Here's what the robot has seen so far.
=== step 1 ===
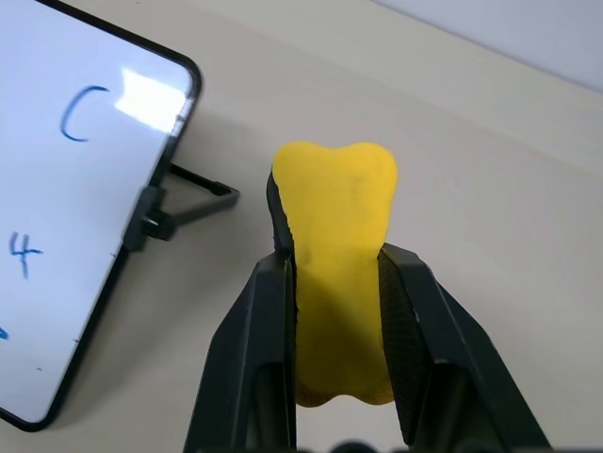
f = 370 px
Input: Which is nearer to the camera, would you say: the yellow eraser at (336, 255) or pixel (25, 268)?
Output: the yellow eraser at (336, 255)
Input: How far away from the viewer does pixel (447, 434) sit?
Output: about 64 millimeters
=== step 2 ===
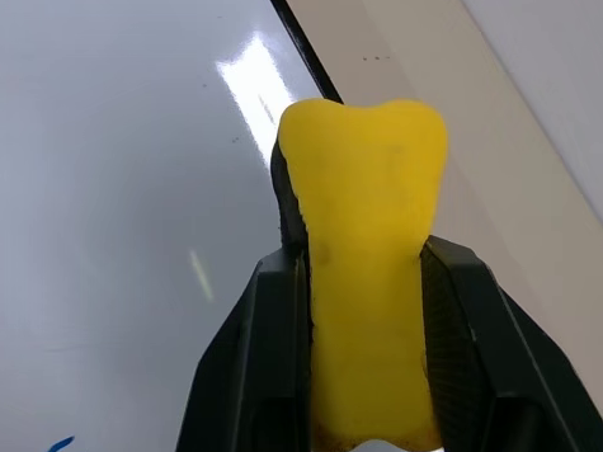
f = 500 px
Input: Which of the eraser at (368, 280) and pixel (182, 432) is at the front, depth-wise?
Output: pixel (182, 432)
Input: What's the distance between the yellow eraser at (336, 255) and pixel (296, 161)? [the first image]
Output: about 29 millimeters
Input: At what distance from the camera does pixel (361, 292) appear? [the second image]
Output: about 91 millimeters
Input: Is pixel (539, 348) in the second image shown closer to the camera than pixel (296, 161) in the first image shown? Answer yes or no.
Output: yes
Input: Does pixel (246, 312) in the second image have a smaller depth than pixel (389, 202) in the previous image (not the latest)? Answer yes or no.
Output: yes
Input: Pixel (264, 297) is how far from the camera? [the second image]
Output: about 75 millimeters
